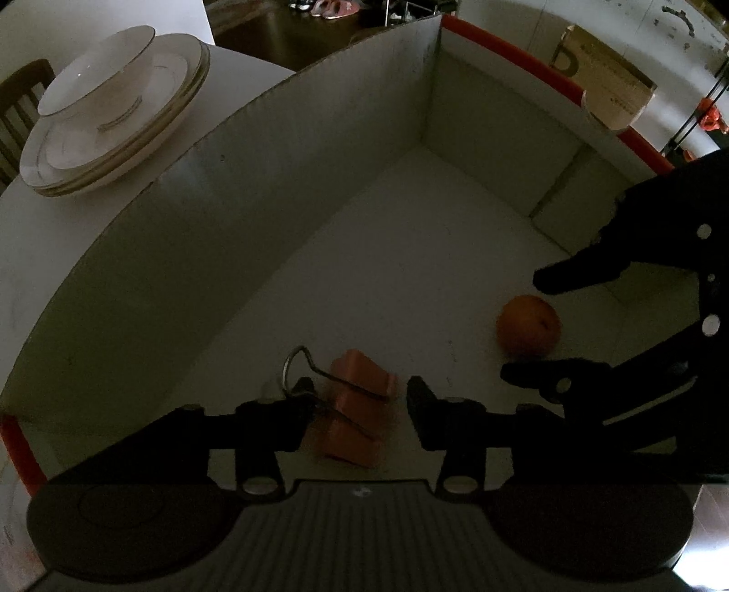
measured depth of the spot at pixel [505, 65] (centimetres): 14
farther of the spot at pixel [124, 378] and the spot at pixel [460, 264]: spot at pixel [460, 264]
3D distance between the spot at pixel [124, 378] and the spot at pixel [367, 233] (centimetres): 16
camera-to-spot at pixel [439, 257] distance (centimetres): 21
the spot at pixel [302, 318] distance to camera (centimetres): 19
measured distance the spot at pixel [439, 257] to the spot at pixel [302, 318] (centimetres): 9
